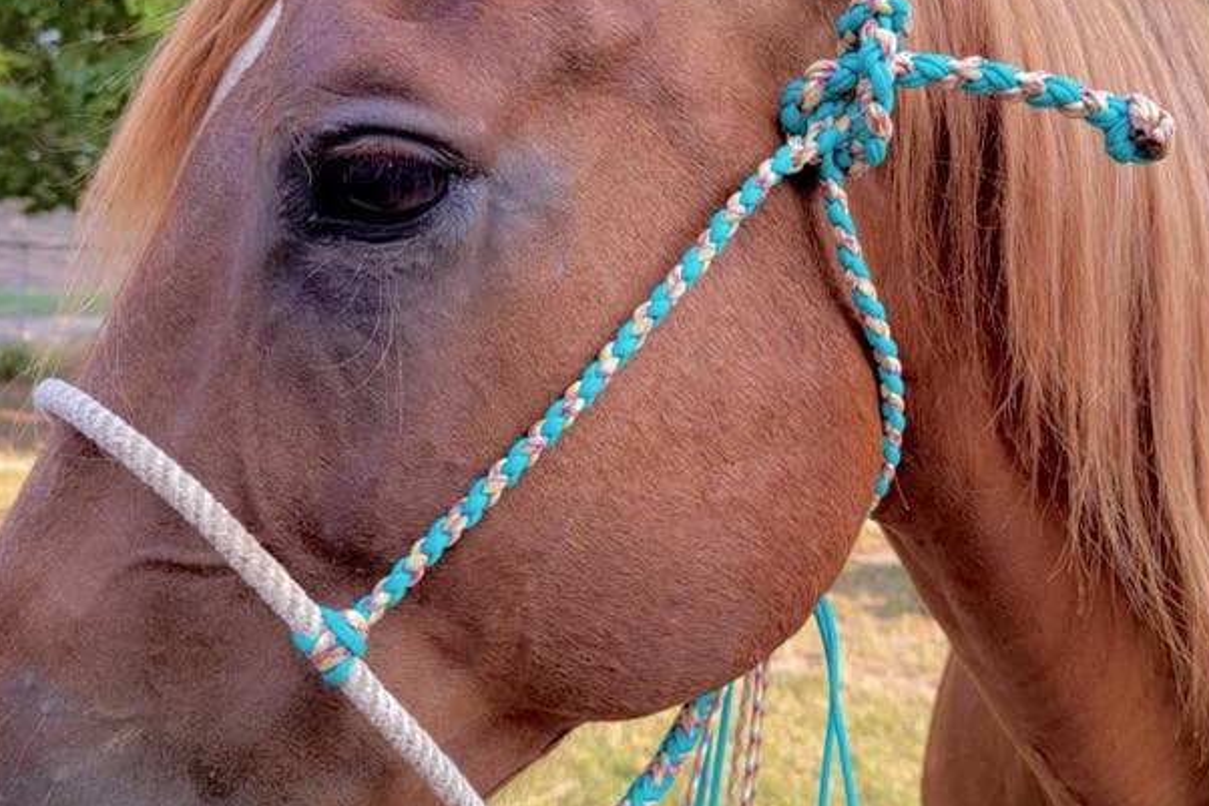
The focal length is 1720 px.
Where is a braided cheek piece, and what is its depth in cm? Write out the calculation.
Pixel: (824, 143)
Opposite edges: (330, 682), (940, 57)
Size in pixels = √((940 - 330)² + (682 - 57)²) = 873 px
True size ≈ 32.2 cm
Depth = focal length × true size / size in pixels = 1720 × 32.2 / 873 = 63.4 cm
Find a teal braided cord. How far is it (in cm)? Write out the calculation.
Pixel: (549, 423)
Opposite edges: (320, 674), (804, 147)
Size in pixels = √((804 - 320)² + (674 - 147)²) = 716 px
True size ≈ 24.8 cm
Depth = focal length × true size / size in pixels = 1720 × 24.8 / 716 = 59.6 cm
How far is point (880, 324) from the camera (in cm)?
64.9
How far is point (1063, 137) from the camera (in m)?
0.68
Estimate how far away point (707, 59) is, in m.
0.63
